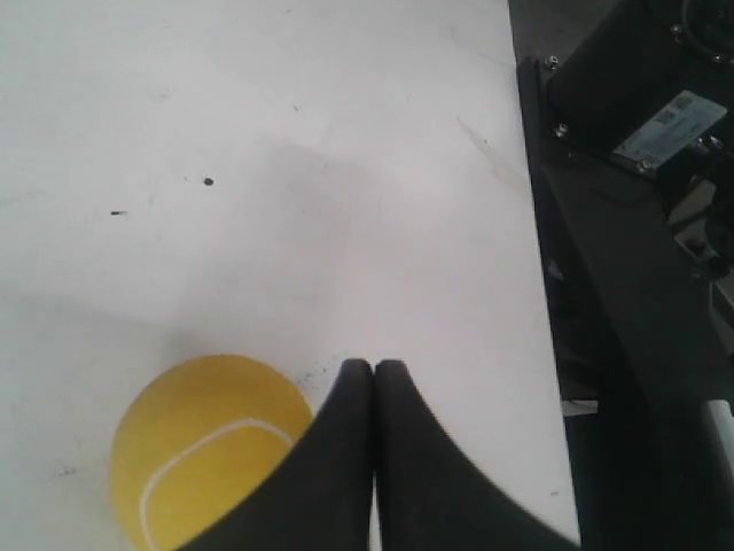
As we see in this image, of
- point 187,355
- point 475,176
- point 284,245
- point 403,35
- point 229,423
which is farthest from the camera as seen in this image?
point 403,35

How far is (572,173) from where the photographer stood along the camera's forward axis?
32.9 centimetres

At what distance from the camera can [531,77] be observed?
378 millimetres

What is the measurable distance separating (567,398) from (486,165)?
13.6 cm

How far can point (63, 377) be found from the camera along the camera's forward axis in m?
0.187

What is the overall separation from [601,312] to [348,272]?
12.5 centimetres

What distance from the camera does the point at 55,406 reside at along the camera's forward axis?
0.181 metres

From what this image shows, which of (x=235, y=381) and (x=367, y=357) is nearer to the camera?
(x=235, y=381)

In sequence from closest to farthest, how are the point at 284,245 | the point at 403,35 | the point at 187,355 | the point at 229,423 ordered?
the point at 229,423, the point at 187,355, the point at 284,245, the point at 403,35

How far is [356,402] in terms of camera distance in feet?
0.313

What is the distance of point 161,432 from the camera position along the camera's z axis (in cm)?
14.1

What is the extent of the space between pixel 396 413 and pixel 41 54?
0.250 meters

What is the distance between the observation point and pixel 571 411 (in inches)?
10.24

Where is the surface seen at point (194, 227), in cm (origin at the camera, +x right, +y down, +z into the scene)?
(-7.1, -0.9, 23.6)

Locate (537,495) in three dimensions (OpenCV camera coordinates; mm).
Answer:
(68, 96, 224)

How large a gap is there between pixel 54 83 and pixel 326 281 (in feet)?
0.485

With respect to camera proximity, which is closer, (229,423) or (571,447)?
(229,423)

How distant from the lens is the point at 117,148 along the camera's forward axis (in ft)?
0.800

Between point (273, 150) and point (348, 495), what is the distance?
22.4 cm

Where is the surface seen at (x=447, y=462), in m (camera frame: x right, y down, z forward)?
(0.011, 0.029, 0.079)

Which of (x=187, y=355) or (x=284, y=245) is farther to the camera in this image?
(x=284, y=245)

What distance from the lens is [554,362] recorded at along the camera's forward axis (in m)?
0.266

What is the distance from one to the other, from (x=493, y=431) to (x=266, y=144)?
16.7 cm
